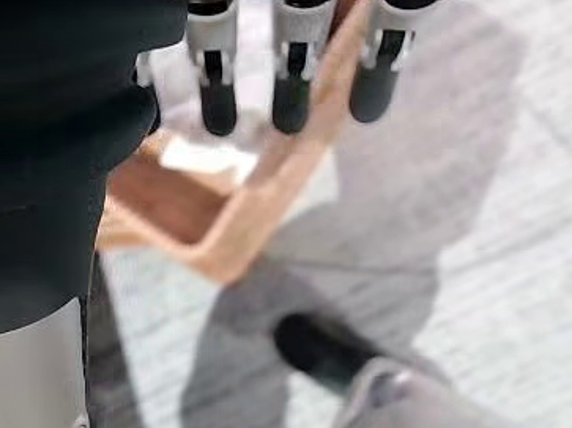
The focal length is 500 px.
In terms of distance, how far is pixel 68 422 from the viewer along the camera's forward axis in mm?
77

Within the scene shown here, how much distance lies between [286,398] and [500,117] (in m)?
0.410

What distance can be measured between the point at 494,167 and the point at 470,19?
197mm

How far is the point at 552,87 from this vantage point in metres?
0.639

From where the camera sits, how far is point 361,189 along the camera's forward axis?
60.8 cm

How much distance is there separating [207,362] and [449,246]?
30.2 centimetres

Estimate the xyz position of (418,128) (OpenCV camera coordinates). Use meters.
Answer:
(0.154, -0.100, 0.630)

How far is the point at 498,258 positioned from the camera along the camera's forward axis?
0.571 metres

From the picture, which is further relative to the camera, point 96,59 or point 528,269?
point 528,269

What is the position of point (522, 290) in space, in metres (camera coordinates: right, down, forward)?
(0.245, 0.082, 0.559)

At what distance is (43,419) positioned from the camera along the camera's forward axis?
0.072 metres

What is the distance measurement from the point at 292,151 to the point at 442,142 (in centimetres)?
25.0

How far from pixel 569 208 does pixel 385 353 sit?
0.823 feet

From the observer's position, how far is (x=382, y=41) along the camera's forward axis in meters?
0.152

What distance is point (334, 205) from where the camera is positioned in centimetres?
60.4

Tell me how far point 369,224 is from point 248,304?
16.9 centimetres

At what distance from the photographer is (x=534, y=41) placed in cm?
65.8

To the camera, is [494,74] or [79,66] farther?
[494,74]

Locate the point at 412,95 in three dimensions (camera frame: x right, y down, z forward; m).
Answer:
(0.149, -0.142, 0.644)

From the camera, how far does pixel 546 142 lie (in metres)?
0.616

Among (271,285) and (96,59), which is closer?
(96,59)
